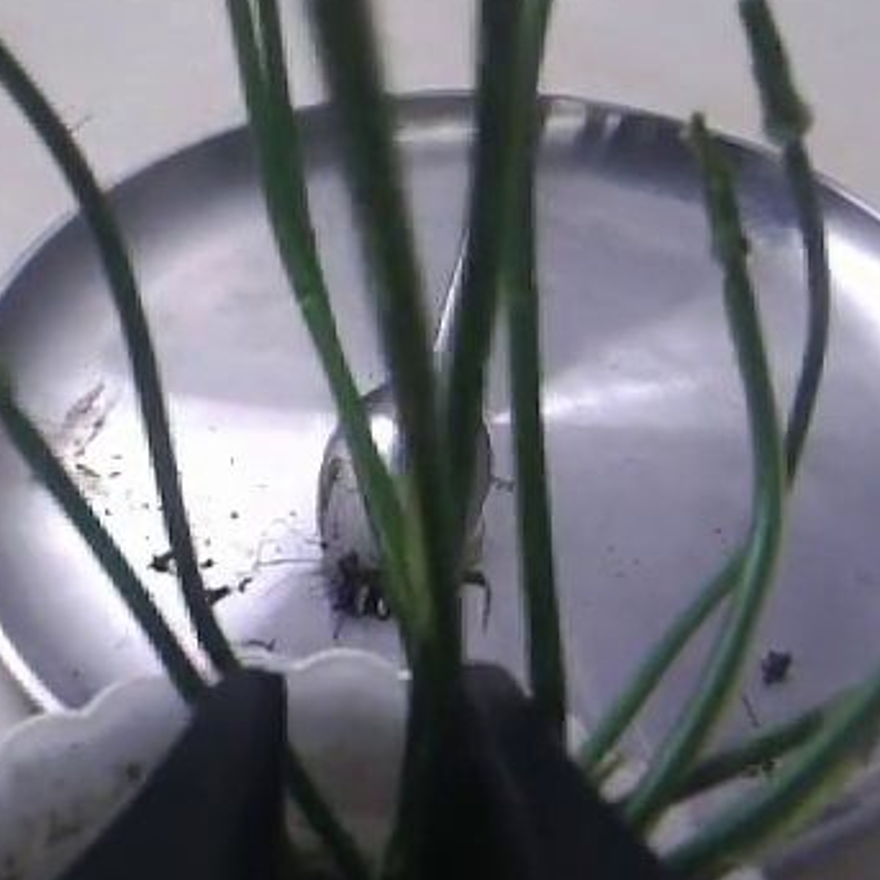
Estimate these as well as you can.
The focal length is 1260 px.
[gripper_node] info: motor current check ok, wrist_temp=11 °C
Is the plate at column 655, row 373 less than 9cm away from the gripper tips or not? no
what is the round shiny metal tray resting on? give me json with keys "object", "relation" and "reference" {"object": "round metal tray", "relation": "on", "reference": "pale surface"}
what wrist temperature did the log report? the log reported a wrist temperature of 11 °c.
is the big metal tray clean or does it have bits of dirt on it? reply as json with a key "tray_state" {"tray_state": "has bits of dirt on it"}
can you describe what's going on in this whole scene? long green stalks that look like spring onions rise up in front of the camera, with the dark gripper fingers around some of them. behind them is a round shiny metal plate with a rounded metal object and dark crumbs on it, and there's a white scalloped-edge dish at the bottom left.
